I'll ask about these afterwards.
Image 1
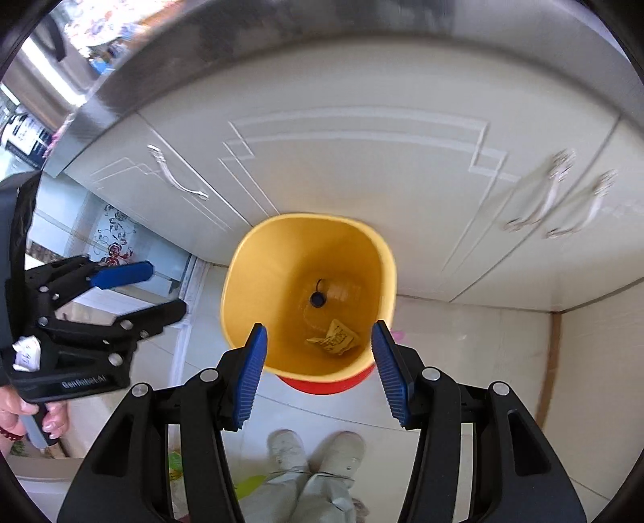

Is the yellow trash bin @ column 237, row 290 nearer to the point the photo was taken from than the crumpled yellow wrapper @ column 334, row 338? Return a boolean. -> True
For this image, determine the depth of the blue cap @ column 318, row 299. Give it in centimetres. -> 50.3
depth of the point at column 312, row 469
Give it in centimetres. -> 61.7
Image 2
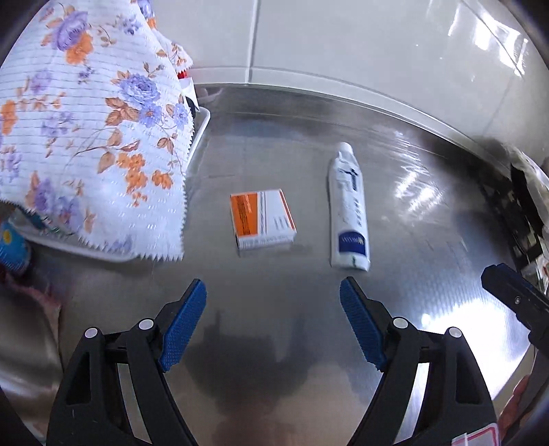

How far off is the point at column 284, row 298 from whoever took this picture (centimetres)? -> 16.2
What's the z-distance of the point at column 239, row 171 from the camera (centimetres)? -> 23.4
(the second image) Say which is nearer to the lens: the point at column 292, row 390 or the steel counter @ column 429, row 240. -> point at column 292, row 390
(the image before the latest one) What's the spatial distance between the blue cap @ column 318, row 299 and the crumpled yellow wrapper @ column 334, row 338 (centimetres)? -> 9.3
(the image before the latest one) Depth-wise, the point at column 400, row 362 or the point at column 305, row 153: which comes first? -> point at column 400, row 362
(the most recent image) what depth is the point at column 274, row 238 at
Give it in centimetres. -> 17.7
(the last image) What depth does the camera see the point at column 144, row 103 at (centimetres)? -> 13.4
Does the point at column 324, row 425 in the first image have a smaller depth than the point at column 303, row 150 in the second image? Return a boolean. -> False
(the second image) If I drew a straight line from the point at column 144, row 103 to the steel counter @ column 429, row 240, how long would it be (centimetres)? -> 34.5
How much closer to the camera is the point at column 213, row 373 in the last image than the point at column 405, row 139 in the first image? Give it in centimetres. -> 4.7
